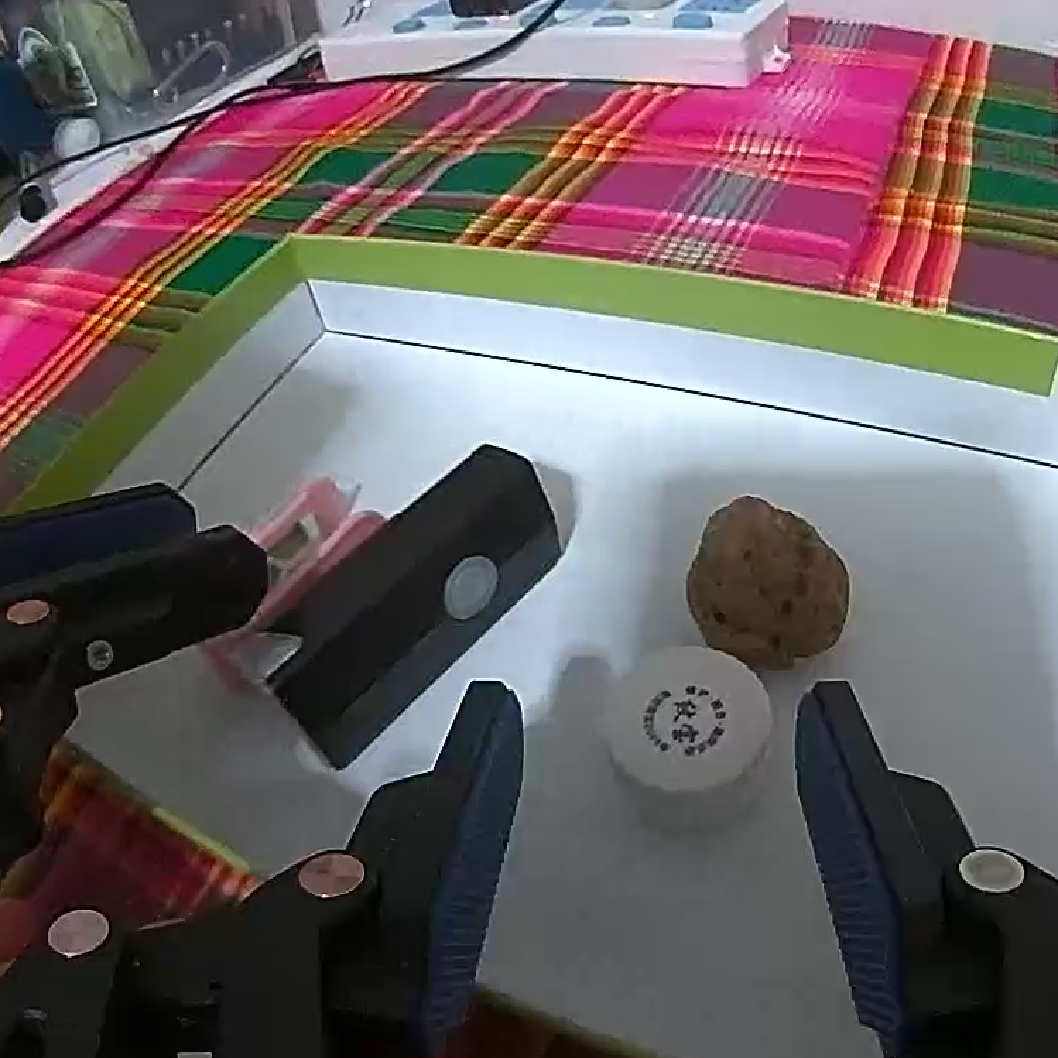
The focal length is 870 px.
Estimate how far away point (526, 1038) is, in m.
0.117
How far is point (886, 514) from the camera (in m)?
0.182
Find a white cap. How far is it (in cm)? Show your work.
Location: (692, 718)
Edges: (657, 824), (709, 650)
Size in the image = sqrt((709 - 657)**2 + (824 - 650)**2) = 182 px
Real size ~ 3.0 cm
Distance = focal length * real size / size in the image = 870 * 3.0 / 182 = 14.3 cm
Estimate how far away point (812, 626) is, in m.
0.144
